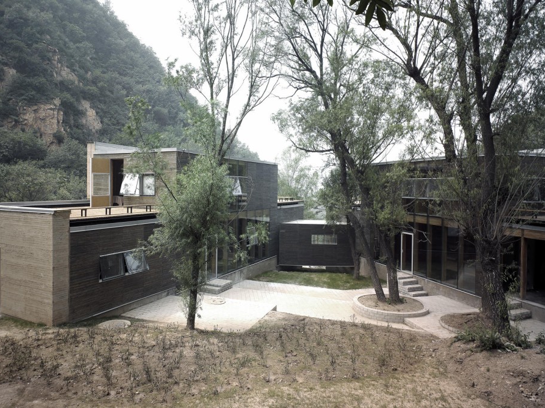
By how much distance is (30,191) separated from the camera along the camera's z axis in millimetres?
23279

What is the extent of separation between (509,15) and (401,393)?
8391 mm

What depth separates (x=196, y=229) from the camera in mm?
8542

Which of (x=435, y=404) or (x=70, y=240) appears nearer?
(x=435, y=404)

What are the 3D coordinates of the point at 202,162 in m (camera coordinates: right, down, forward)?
(-1.68, -1.00, 8.86)

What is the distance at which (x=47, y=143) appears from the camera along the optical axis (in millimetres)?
34506

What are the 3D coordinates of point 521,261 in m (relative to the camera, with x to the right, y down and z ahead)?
(7.68, 1.79, 10.90)

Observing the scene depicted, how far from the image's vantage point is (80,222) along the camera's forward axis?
9562 millimetres

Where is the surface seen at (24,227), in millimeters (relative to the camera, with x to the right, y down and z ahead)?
(-6303, 604, 9473)

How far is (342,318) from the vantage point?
11.1 meters

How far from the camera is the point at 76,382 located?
5.57 metres

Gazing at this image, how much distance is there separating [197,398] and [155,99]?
45.1 metres

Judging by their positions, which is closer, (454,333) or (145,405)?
(145,405)

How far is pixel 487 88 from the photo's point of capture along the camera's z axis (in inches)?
336

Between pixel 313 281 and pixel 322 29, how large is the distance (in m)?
11.0

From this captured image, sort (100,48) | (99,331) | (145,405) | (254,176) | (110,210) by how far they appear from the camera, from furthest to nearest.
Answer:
(100,48) > (254,176) > (110,210) > (99,331) > (145,405)

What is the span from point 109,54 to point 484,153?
4961 cm

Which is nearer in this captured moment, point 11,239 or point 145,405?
point 145,405

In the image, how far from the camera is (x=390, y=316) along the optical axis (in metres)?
11.2

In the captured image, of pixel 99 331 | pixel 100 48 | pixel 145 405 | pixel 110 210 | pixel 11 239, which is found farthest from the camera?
pixel 100 48

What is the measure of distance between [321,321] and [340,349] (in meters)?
2.60

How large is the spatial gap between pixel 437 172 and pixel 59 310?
10783 millimetres

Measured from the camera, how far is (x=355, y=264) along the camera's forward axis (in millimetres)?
18182
